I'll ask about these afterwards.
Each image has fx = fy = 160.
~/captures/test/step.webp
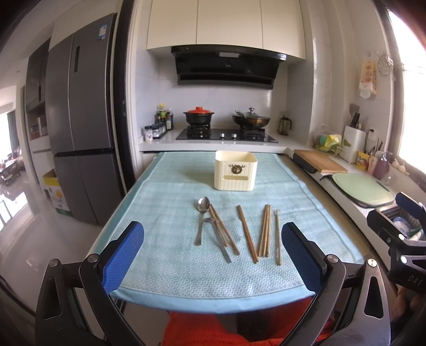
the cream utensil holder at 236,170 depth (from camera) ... 61 centimeters.
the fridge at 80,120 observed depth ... 88 centimeters.
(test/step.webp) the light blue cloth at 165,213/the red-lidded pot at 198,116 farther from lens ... The red-lidded pot.
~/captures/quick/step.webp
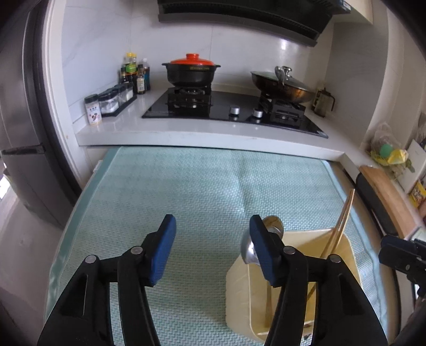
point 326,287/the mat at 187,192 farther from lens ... The mat at 187,192.
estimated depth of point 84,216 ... 28 centimeters.
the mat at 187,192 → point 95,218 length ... 22 centimeters.
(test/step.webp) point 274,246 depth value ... 39 centimeters.
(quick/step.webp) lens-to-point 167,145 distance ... 48 centimeters.
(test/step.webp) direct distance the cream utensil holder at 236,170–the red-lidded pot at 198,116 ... 75 centimeters.
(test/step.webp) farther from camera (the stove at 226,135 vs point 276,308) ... The stove at 226,135.
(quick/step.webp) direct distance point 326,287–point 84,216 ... 41 centimeters.
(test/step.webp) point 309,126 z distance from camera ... 106 centimeters.
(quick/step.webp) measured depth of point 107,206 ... 31 centimeters.
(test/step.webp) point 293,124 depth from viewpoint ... 134 centimeters.
